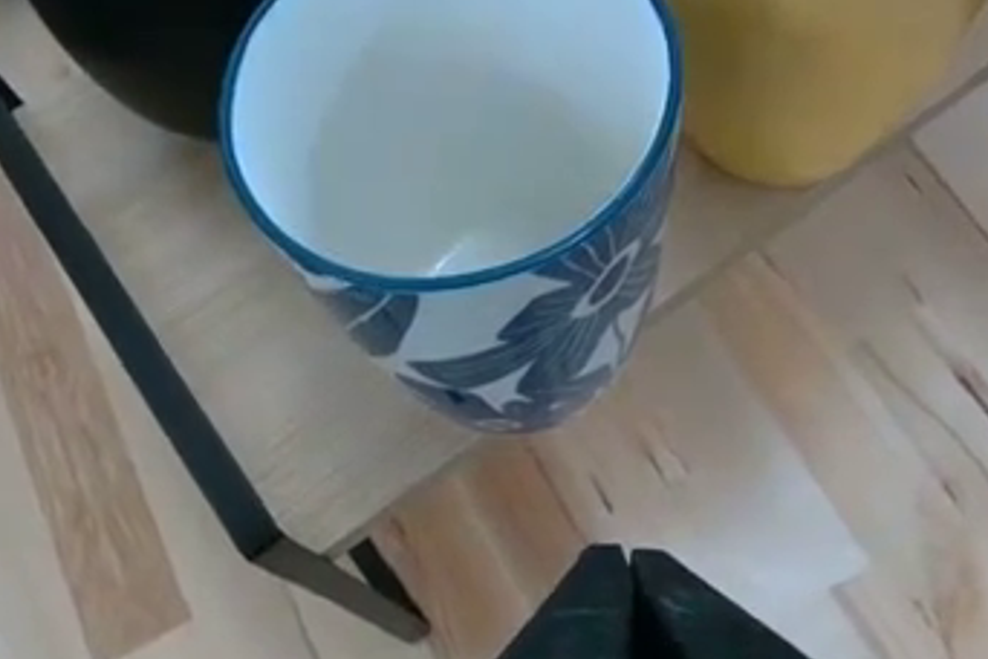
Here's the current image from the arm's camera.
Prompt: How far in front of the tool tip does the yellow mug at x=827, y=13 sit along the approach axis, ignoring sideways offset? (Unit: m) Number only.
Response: 0.131

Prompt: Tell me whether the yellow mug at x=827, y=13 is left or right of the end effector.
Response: right

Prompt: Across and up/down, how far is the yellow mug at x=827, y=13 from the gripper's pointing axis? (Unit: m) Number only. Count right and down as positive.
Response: (0.052, -0.069)

